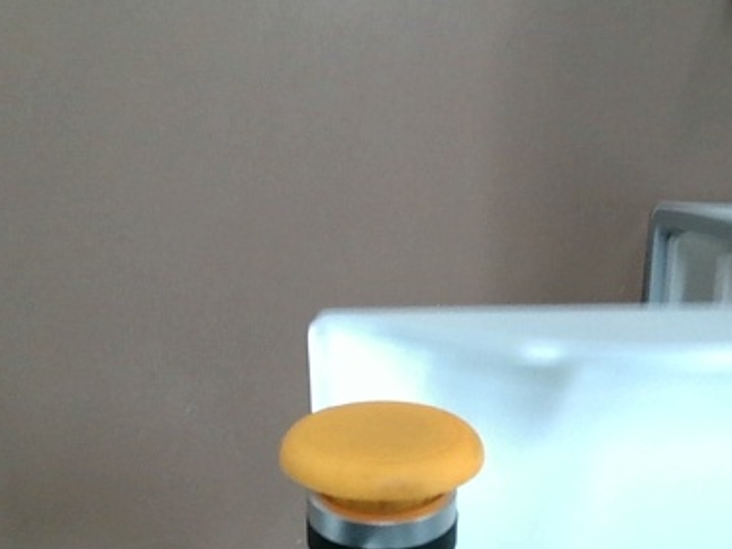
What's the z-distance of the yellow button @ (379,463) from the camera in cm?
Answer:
14.0 cm
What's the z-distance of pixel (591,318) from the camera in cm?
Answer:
23.3 cm
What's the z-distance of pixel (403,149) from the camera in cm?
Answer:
42.7 cm
